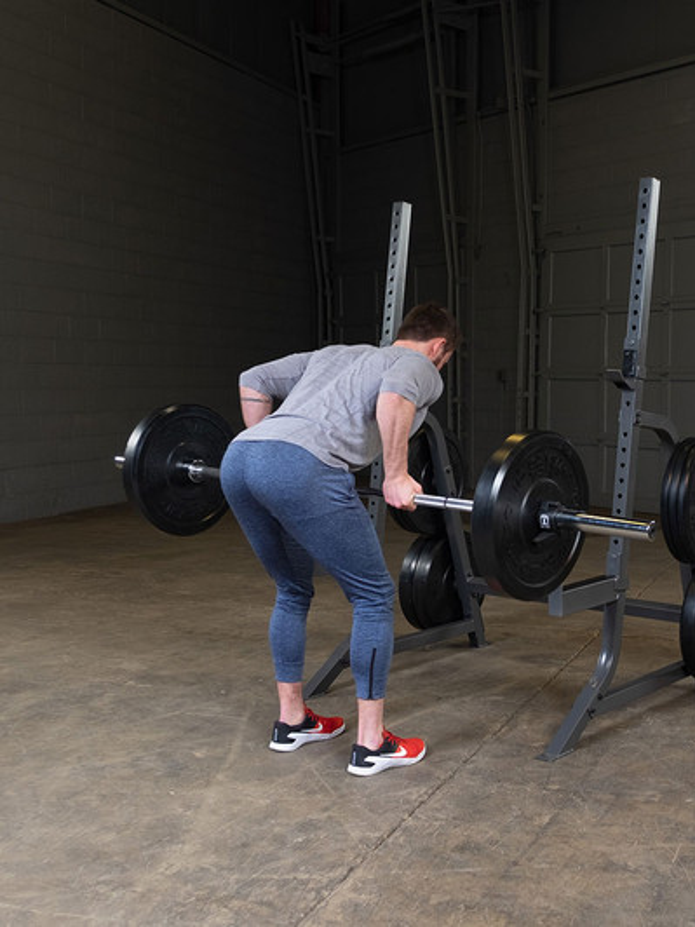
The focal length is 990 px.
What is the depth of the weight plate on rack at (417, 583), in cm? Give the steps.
Edge pixels: (420, 536), (418, 630)
Physical size ≈ 31.1 cm
Apparent size = sqrt((420 - 418)^2 + (630 - 536)^2) = 94 px
Distance = focal length * physical size / apparent size = 990 * 31.1 / 94 = 327.5 cm
